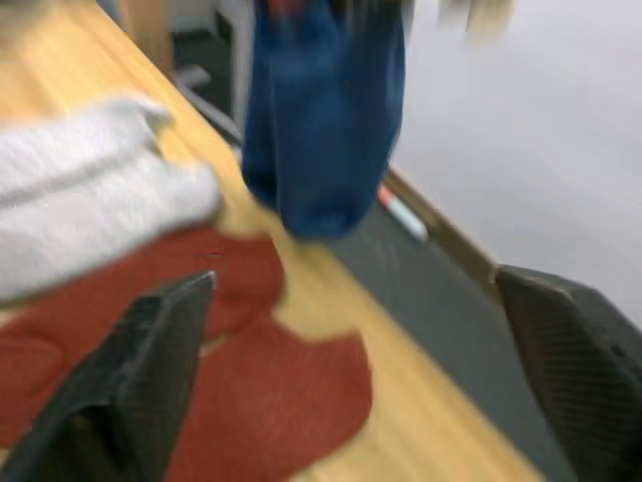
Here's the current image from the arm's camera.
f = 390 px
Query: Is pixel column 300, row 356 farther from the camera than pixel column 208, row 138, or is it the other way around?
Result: pixel column 208, row 138
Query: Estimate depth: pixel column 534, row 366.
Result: 8.5 cm
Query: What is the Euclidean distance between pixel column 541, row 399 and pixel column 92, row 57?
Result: 50.8 cm
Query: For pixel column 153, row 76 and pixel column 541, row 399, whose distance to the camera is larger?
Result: pixel column 153, row 76
